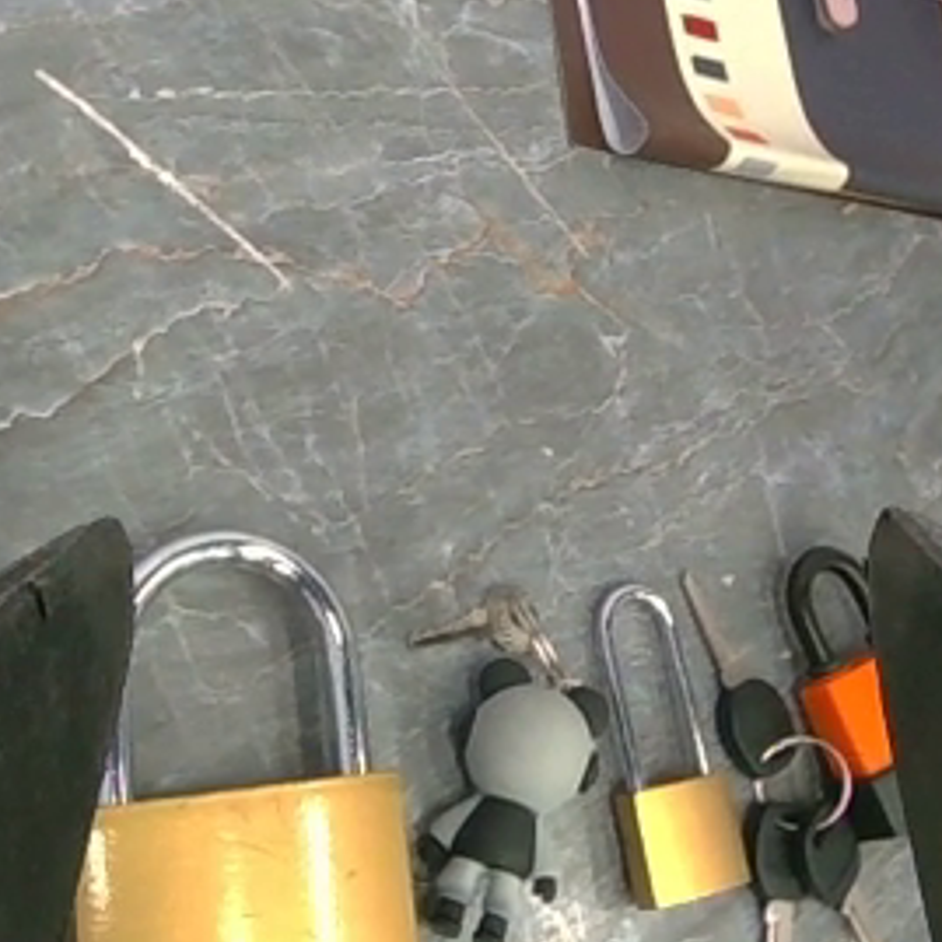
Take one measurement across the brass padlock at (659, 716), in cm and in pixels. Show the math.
Actual size: about 7.3 cm
Opposite edges: (636, 586), (692, 896)
Size in pixels = sqrt((692 - 636)^2 + (896 - 586)^2) = 315 px
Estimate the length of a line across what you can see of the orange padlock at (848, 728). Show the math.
Actual size: about 7.5 cm
Opposite edges: (818, 546), (867, 840)
Size in pixels = sqrt((867 - 818)^2 + (840 - 546)^2) = 298 px
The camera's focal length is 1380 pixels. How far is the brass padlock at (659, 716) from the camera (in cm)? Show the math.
Distance from the camera = focal length * actual size / size in pixels = 1380 * 7.3 / 315 = 32.0 cm
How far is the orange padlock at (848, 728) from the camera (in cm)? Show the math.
Distance from the camera = focal length * actual size / size in pixels = 1380 * 7.5 / 298 = 34.7 cm
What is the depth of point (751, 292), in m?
0.395
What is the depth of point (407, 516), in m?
0.308
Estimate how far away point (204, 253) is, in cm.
29.7
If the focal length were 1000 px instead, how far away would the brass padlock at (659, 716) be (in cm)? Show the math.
Distance from the camera = focal length * actual size / size in pixels = 1000 * 7.3 / 315 = 23.2 cm
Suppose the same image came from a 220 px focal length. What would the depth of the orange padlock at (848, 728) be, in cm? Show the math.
Distance from the camera = focal length * actual size / size in pixels = 220 * 7.5 / 298 = 5.5 cm
